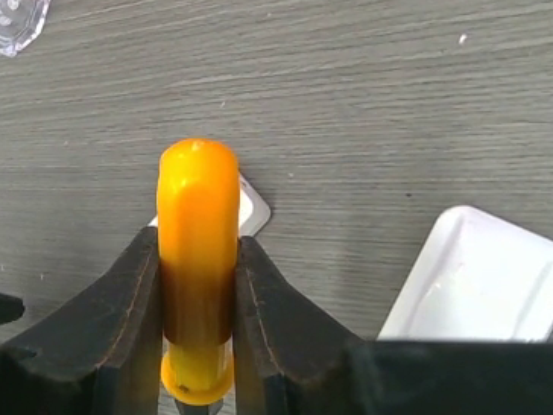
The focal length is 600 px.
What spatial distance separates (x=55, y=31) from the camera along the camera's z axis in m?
0.352

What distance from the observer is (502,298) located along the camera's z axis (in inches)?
8.38

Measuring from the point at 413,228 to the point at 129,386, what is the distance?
0.189 meters

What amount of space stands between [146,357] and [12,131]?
0.312 m

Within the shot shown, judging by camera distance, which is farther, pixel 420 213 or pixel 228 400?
pixel 228 400

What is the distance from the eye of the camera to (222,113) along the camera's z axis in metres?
0.292

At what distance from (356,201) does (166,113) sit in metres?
0.113

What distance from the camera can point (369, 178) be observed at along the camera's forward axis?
0.840 feet

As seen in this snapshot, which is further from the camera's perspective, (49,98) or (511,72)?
(49,98)

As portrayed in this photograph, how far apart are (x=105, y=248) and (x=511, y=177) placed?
0.649ft

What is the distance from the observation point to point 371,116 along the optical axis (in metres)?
0.259

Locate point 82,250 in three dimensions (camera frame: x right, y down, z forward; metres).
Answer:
(-0.106, 0.023, 0.318)

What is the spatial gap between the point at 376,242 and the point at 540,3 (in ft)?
0.368

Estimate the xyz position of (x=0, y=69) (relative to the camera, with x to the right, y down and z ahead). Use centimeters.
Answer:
(-18.1, -9.1, 36.9)

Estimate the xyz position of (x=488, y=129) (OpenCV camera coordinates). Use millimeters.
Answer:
(81, -30, 239)

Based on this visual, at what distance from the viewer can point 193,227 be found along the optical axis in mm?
109

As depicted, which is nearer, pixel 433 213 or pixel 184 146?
pixel 184 146

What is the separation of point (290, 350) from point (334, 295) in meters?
0.180

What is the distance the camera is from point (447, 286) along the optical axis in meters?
0.220

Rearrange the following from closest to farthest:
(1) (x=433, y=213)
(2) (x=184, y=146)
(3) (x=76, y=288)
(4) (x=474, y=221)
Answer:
(2) (x=184, y=146)
(4) (x=474, y=221)
(1) (x=433, y=213)
(3) (x=76, y=288)

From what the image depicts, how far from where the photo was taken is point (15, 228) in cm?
34.2

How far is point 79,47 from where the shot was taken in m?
0.340

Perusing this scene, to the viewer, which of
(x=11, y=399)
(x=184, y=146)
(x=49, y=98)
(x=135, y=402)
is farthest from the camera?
(x=49, y=98)
